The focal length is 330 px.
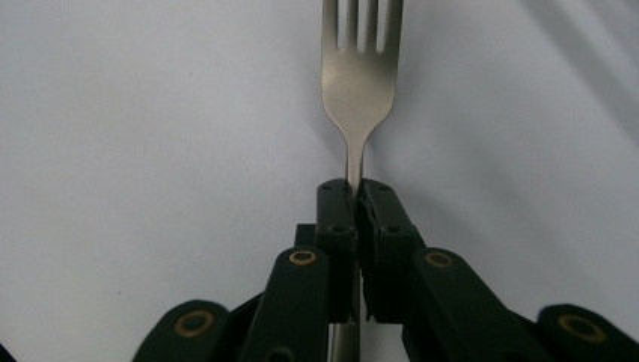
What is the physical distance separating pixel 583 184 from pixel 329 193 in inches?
3.73

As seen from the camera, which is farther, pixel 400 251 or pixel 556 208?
pixel 556 208

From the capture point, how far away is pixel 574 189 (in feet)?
0.380

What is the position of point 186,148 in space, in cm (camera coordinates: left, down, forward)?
(5.1, -1.2, 12.5)

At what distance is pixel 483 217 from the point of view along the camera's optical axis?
11.8cm

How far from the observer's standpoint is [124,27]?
0.124 metres

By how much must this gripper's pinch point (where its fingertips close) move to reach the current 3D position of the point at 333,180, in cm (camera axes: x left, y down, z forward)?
(0.4, -0.7, 0.3)

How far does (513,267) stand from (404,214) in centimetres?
6.7

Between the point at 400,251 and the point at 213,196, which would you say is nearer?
the point at 400,251

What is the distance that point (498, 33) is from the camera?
0.380 ft

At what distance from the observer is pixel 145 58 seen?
12.4 centimetres

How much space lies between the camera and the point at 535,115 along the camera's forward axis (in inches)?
4.56

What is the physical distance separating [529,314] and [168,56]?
164mm

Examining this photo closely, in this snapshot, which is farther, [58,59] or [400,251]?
[58,59]

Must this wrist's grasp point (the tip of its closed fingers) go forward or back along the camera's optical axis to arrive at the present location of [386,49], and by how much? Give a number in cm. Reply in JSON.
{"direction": "back", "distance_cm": 2.0}

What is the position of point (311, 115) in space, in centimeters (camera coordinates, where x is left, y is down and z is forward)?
(0.3, -2.4, 12.1)

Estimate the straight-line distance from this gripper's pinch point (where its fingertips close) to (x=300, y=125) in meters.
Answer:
0.033

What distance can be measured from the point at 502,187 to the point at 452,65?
0.156ft

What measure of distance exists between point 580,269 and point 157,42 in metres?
0.177

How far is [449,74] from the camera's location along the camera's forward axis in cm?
11.7

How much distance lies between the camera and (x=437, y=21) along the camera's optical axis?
11.7 centimetres

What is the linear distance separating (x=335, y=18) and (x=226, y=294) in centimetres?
10.3

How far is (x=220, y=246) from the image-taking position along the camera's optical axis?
0.410 ft

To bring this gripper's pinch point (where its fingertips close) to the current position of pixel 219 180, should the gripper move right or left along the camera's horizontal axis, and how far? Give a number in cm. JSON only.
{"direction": "left", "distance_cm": 4.7}

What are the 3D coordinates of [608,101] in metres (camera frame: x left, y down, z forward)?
(-0.101, -0.028, 0.114)
